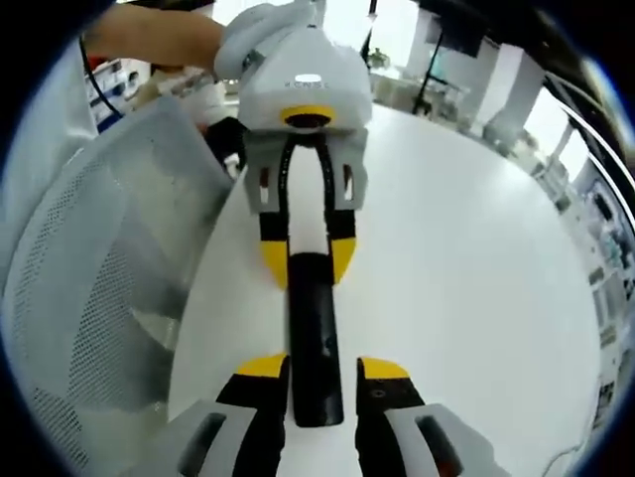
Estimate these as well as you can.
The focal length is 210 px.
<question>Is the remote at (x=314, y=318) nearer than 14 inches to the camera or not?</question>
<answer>Yep.</answer>
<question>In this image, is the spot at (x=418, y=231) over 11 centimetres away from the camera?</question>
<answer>Yep.</answer>
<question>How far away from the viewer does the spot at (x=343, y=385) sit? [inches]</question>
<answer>5.9 inches, roughly.</answer>
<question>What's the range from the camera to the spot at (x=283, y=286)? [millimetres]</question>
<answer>Its depth is about 187 millimetres.</answer>
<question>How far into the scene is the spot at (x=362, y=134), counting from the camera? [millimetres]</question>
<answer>The camera is 134 millimetres from the spot at (x=362, y=134).</answer>
